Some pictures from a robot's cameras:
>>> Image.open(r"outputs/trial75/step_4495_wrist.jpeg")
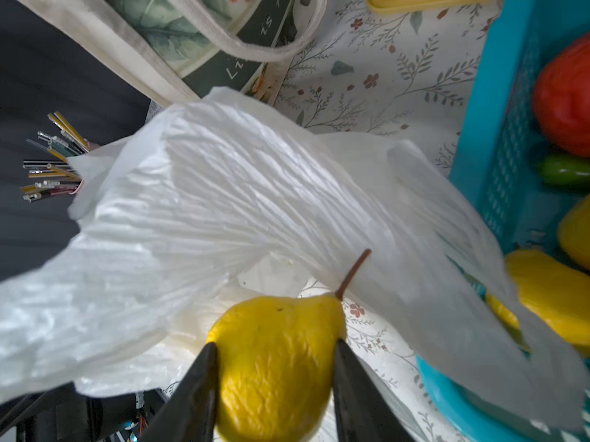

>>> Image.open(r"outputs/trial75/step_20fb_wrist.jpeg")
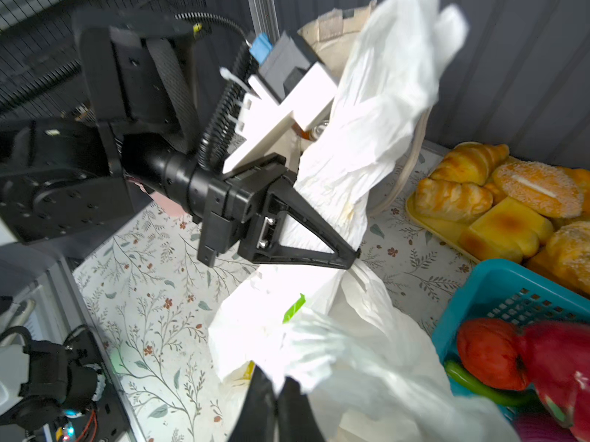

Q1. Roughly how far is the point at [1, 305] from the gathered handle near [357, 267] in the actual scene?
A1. About 68.9 centimeters.

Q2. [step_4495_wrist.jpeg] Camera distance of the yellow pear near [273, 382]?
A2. About 7.7 centimeters.

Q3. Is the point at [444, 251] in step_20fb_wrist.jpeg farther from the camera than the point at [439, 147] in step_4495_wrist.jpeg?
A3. Yes.

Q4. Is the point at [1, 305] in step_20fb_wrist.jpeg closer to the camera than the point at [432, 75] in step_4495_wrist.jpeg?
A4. No.

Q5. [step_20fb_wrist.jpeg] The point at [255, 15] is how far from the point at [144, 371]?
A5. About 77.9 centimeters.

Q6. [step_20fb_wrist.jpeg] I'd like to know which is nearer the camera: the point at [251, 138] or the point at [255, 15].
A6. The point at [251, 138].

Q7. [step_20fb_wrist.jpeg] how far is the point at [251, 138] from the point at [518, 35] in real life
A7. About 46.1 centimeters.

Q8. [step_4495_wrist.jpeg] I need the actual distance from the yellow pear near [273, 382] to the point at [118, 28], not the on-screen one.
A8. About 25.8 centimeters.

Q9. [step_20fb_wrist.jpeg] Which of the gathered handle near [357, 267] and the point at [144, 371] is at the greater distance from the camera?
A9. The point at [144, 371].

